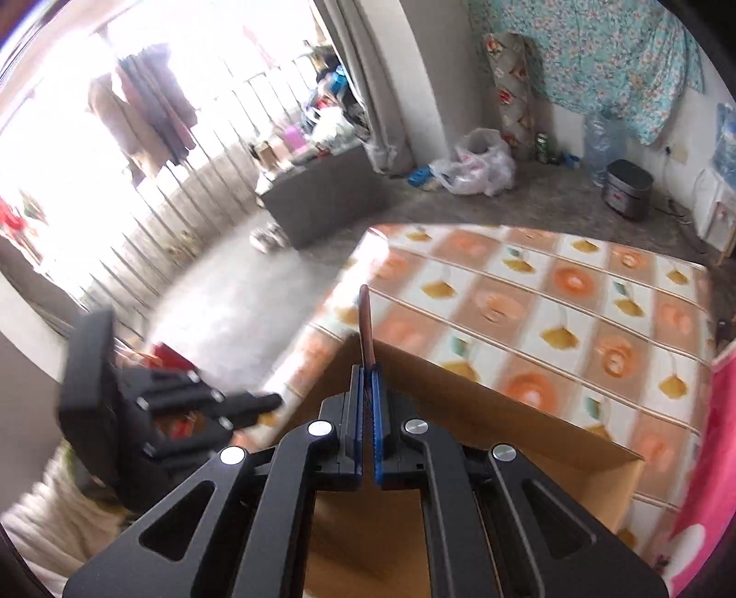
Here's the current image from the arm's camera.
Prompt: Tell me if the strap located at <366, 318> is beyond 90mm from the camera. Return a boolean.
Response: True

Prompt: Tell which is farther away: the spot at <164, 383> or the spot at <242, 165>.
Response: The spot at <242, 165>.

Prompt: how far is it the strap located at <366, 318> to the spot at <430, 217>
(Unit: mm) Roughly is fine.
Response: About 1229mm.

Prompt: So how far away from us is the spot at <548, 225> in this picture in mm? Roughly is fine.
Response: About 976mm.

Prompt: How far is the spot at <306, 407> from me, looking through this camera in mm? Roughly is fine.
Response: About 273mm.

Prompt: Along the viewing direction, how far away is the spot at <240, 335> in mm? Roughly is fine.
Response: About 1225mm.

